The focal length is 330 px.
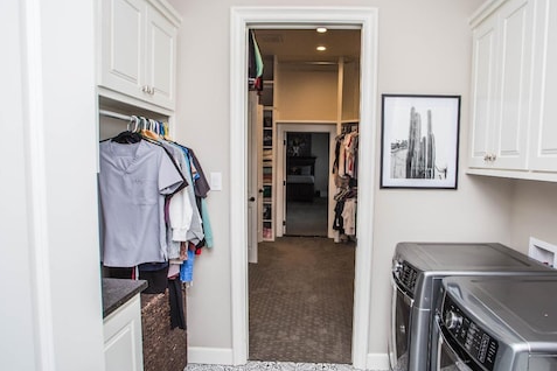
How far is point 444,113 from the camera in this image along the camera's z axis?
81.9 inches

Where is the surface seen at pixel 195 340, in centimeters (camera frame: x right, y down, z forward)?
(-57, 110, 240)

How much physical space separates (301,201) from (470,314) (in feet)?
30.9

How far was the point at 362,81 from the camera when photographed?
2.14m

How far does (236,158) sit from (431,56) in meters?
1.46

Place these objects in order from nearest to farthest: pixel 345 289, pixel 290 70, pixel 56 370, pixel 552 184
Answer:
pixel 56 370, pixel 552 184, pixel 345 289, pixel 290 70

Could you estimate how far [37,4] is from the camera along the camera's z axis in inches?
25.6

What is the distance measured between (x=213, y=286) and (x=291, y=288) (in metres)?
1.57

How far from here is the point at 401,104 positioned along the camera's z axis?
6.94 ft

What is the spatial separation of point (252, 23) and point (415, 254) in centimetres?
180

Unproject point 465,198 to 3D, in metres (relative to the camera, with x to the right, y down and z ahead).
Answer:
(1.27, 0.09, 2.10)

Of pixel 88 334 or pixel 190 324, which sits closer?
pixel 88 334

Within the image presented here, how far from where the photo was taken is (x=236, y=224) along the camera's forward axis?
2285 millimetres

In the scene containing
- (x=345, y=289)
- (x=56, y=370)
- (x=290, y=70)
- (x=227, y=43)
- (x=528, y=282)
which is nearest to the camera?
(x=56, y=370)

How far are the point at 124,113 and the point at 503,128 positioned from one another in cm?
218

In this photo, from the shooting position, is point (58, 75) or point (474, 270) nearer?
point (58, 75)

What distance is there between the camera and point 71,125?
73 cm

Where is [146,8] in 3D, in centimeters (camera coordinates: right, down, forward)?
(-70, -96, 191)

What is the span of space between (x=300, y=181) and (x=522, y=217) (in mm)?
8243

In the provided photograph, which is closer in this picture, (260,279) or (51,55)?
(51,55)

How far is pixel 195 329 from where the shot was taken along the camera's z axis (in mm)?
2388

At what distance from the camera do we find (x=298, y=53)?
17.4ft

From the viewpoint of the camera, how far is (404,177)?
7.02 feet
